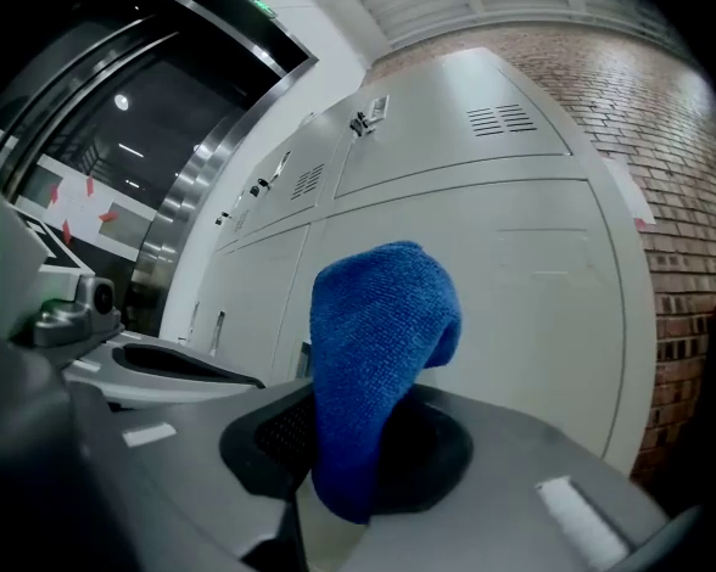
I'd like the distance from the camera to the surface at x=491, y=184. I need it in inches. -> 4.7 in.
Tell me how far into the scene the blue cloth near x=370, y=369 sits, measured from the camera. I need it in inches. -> 2.4 in.
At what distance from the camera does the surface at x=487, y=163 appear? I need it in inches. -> 4.9 in.
